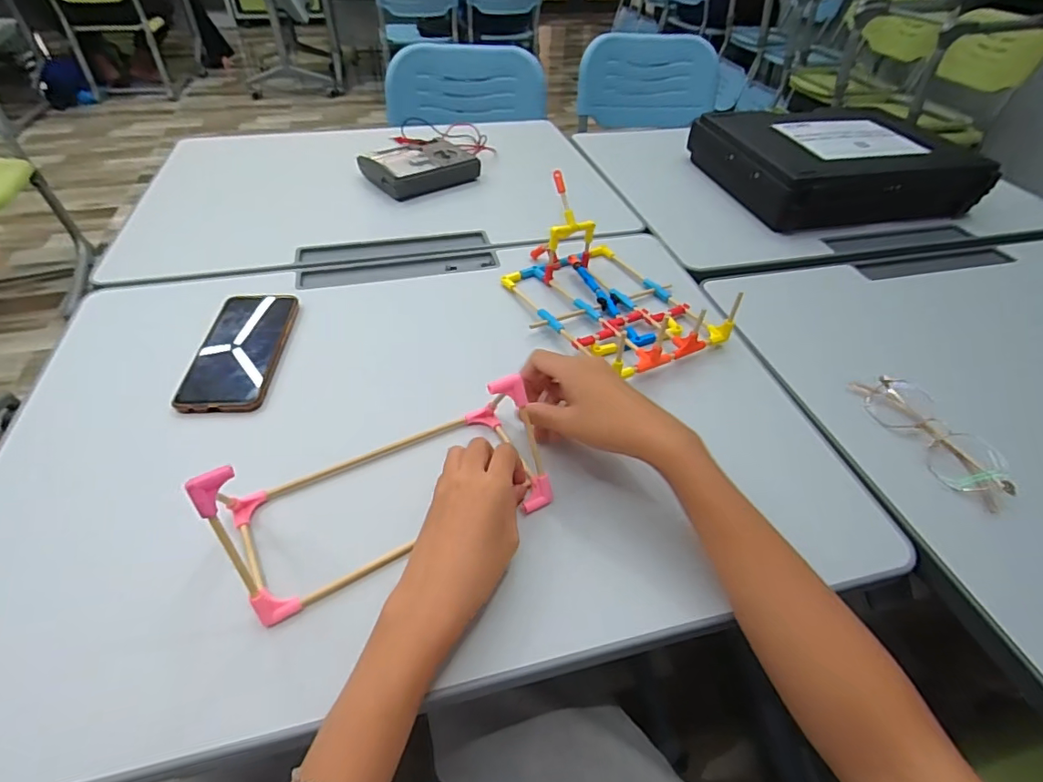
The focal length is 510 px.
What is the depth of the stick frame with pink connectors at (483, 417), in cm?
36.9
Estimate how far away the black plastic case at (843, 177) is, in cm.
82.9
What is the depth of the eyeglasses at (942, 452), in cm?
46.9
